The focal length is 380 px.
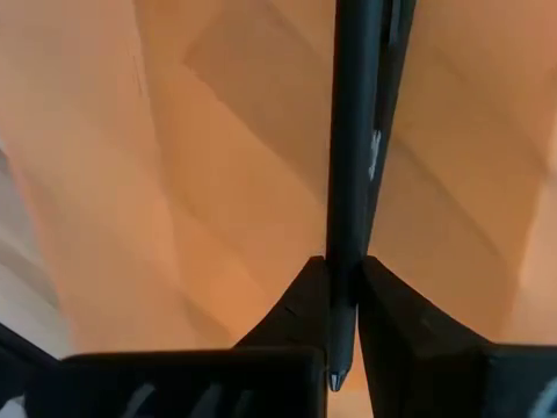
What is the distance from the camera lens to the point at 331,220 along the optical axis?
9.6 centimetres

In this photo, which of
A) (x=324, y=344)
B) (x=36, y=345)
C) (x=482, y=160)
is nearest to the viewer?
(x=324, y=344)

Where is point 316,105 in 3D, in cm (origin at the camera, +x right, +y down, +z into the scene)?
(1.5, -4.2, 15.1)

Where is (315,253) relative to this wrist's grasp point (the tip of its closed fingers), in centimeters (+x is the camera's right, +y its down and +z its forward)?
(-0.2, 0.3, 7.2)

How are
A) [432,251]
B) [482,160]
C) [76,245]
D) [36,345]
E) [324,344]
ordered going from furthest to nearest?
[36,345], [76,245], [432,251], [482,160], [324,344]

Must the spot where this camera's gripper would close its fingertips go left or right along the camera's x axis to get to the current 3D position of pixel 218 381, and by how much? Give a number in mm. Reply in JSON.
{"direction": "left", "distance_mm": 25}

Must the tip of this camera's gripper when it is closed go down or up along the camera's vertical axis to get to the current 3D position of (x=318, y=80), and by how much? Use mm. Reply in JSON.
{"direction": "up", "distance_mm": 69}

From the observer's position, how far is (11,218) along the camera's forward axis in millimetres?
193

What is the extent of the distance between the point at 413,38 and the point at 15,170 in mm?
183

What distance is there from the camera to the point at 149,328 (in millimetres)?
212

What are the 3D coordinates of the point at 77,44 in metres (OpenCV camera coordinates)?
(-0.079, -0.065, 0.154)

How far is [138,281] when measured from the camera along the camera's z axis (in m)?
0.199

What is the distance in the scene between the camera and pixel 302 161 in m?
0.162

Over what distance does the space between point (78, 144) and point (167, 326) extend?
104 millimetres

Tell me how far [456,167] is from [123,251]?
162 mm

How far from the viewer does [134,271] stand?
19.7 centimetres

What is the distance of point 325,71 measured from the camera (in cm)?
14.5

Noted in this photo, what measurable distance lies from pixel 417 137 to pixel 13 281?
217mm

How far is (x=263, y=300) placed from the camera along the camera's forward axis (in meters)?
0.194

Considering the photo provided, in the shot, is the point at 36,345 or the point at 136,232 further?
the point at 36,345

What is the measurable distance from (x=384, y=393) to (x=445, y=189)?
0.106 meters

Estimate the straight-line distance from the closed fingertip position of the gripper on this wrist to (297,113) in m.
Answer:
0.074

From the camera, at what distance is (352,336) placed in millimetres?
106

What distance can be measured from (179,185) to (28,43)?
8.0 centimetres

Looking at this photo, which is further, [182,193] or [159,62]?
[182,193]

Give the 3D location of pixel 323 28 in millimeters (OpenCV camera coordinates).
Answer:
(17, -68, 139)
